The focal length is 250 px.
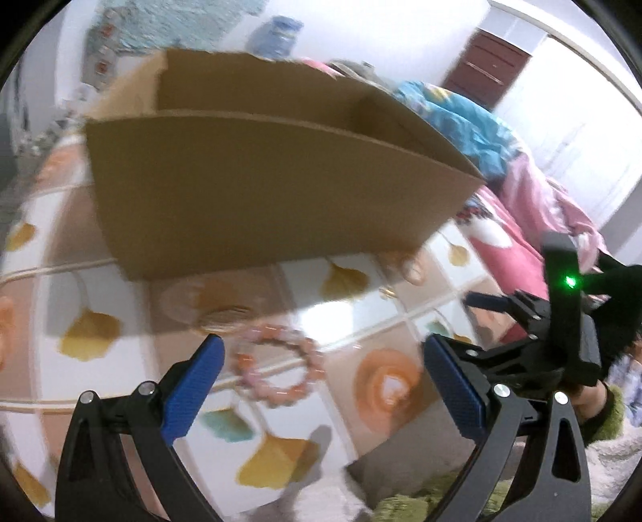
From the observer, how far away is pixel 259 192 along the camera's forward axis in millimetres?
119

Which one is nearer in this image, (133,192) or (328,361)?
(133,192)

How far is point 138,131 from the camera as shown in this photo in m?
0.062

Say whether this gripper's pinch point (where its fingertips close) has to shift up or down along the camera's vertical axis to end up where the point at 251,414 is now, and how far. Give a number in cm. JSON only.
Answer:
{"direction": "down", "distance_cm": 4.7}

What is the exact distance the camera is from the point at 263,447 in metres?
0.111

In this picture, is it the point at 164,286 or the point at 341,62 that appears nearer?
the point at 164,286

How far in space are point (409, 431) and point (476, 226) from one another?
0.361 m

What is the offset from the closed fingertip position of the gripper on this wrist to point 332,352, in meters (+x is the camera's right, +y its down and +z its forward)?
(0.008, 0.021, 0.032)

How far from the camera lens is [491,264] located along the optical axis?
0.343 m

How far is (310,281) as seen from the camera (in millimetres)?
190

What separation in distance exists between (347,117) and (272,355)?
339 millimetres

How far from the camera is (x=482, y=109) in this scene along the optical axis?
0.626 m

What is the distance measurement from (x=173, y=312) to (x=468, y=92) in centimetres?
331.1

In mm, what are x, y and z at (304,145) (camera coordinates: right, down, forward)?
(-7, -57, 101)

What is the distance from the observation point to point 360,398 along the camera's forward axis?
0.150 metres

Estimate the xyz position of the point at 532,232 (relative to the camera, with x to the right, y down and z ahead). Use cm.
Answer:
(56.2, -10.2, 47.3)

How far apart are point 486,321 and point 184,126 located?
1.103 feet

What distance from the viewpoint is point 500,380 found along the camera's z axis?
12.5 centimetres

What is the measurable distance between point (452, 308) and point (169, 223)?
0.873 feet

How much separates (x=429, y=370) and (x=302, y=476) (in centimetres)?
9.7

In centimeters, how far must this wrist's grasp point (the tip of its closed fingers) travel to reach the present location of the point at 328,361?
3.8

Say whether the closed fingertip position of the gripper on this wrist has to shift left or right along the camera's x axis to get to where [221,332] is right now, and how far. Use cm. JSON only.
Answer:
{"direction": "left", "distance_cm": 6.2}

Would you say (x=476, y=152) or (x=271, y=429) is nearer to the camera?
(x=271, y=429)

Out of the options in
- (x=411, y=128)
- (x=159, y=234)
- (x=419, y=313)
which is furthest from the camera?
(x=411, y=128)

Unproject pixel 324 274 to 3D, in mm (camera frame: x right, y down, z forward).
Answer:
(3, 3, 199)

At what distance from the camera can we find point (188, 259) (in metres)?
0.142

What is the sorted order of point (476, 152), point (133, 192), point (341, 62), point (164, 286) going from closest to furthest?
point (133, 192), point (164, 286), point (476, 152), point (341, 62)
